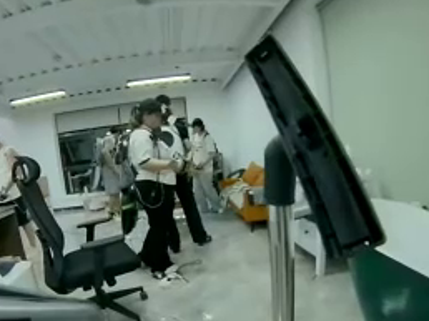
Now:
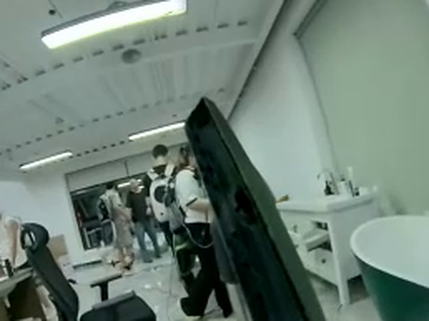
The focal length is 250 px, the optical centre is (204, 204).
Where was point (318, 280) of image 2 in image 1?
[298, 249]
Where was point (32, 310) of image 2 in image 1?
[12, 248]
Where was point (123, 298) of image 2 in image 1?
[112, 240]
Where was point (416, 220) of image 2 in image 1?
[404, 207]
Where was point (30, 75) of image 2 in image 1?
[35, 5]
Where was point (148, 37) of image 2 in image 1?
out of view
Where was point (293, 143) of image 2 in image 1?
hidden
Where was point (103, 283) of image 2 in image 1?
[90, 225]
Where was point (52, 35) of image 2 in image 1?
out of view
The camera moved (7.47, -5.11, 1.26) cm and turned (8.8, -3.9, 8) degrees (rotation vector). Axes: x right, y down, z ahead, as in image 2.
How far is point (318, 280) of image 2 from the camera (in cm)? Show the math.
Same point in image 1: (298, 249)
Lens distortion: too large to triangulate
Depth ≈ 220.6 cm
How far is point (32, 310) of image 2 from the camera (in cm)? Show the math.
Same point in image 1: (12, 248)
Lens distortion: too large to triangulate
Depth ≈ 224.7 cm
